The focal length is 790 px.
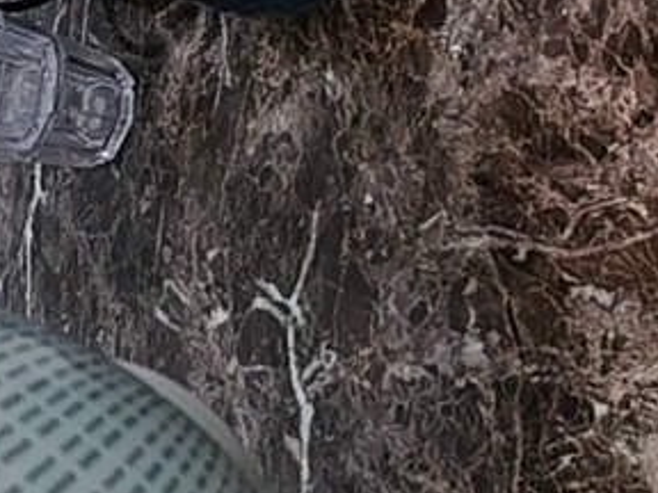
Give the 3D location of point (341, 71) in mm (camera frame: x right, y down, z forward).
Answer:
(5, -74, 329)

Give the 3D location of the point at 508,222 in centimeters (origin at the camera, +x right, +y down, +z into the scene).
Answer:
(6.3, -0.8, 27.0)

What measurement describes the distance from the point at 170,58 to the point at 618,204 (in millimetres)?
265

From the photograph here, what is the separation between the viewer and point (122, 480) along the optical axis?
0.065m

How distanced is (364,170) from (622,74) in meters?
0.113

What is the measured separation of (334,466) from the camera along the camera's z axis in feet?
1.017

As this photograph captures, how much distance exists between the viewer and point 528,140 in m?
0.268

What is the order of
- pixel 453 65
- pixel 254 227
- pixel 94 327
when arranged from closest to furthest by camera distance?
1. pixel 453 65
2. pixel 254 227
3. pixel 94 327

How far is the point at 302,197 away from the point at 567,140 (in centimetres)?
12.3

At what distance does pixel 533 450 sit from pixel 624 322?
2.11 inches

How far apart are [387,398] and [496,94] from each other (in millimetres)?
121

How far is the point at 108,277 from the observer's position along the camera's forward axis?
0.432 metres

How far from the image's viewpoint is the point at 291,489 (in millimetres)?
324

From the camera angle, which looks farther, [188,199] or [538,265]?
[188,199]

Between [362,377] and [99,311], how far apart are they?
0.193m

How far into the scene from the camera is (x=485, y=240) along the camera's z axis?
0.275 meters

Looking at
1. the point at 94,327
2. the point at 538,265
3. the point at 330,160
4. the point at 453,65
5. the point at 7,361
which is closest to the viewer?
the point at 7,361

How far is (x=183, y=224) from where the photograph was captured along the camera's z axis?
1.280 feet

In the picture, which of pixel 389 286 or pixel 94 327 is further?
pixel 94 327

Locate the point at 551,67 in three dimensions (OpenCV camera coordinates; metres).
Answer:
(0.078, -0.062, 0.263)

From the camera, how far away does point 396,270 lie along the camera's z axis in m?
0.300

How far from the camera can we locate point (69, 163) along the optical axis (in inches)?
17.31
